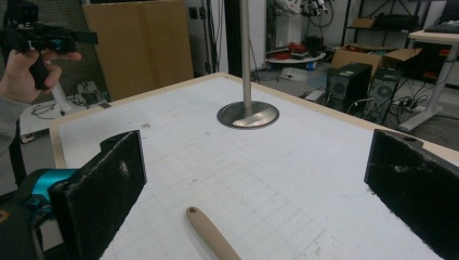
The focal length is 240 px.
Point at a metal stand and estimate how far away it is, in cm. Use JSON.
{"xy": [247, 115], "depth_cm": 54.5}
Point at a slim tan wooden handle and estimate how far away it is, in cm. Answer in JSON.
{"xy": [206, 230], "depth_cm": 28.4}
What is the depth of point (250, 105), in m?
0.56
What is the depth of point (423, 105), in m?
1.91
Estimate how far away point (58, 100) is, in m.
2.02
